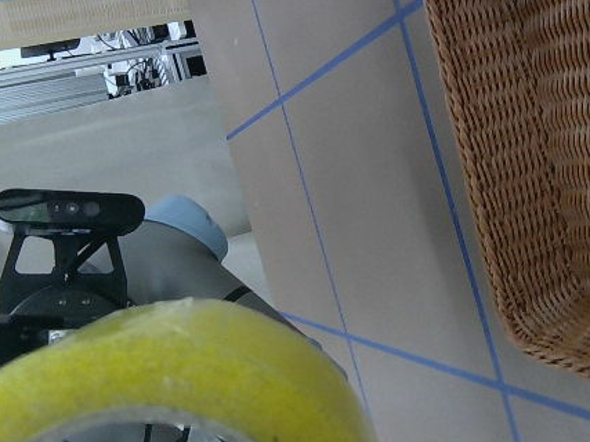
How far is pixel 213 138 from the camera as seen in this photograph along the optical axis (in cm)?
192.0

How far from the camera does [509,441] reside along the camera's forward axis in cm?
66.8

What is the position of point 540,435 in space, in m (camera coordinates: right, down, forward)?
(0.235, 0.205, 0.612)

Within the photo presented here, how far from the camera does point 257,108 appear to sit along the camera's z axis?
3.743ft

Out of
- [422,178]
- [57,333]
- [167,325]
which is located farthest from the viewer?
[422,178]

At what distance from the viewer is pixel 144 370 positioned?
0.392ft

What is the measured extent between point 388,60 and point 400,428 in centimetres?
54.3

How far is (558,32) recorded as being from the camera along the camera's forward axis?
44.1 centimetres

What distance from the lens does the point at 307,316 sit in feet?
3.93

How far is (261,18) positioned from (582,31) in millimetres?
652

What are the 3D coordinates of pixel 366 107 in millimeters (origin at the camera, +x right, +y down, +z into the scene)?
(86, -137, 757)

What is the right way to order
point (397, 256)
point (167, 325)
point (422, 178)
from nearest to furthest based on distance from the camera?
point (167, 325), point (422, 178), point (397, 256)

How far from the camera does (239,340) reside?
125mm

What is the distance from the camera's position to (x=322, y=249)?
1031 millimetres

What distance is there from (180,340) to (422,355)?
0.72 meters

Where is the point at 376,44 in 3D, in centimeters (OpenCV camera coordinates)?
(9.0, -19.5, 69.6)

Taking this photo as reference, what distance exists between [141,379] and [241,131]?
1.18m

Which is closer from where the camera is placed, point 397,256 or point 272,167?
point 397,256

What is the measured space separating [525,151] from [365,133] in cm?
31.8

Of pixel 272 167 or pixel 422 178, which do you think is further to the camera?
pixel 272 167

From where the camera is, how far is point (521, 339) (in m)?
0.48

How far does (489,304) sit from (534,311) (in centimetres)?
14.0
